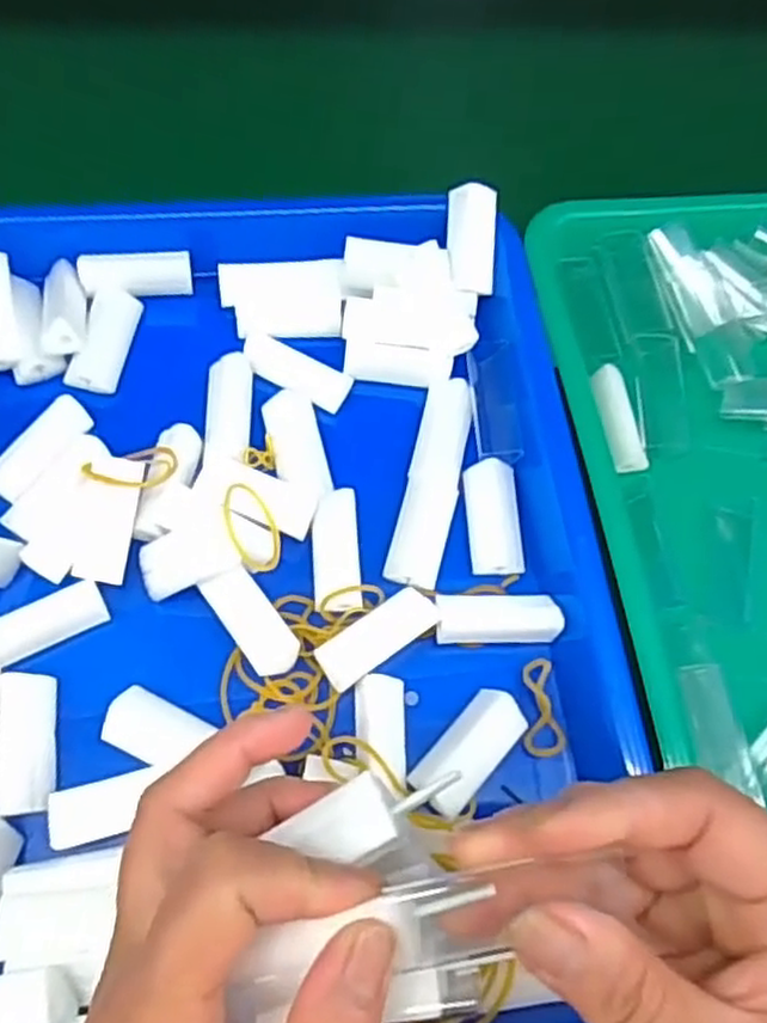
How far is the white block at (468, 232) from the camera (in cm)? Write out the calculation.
Edges: (473, 182), (468, 292)
Real span ~ 4.8 cm
Span in the image = sqrt((473 - 468)**2 + (292 - 182)**2) = 110 px
Focal length ~ 820 px
Distance from the camera = focal length * real span / span in the image = 820 * 4.8 / 110 = 35.8 cm
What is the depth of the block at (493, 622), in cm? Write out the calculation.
Edges: (438, 619), (565, 619)
Real span ~ 4.9 cm
Span in the image = 565 - 438 = 127 px
Distance from the camera = focal length * real span / span in the image = 820 * 4.9 / 127 = 31.6 cm
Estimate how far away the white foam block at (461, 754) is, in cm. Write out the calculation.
Edges: (517, 704), (431, 805)
Real span ~ 4.7 cm
Span in the image = sqrt((517 - 431)**2 + (805 - 704)**2) = 133 px
Distance from the camera = focal length * real span / span in the image = 820 * 4.7 / 133 = 29.0 cm
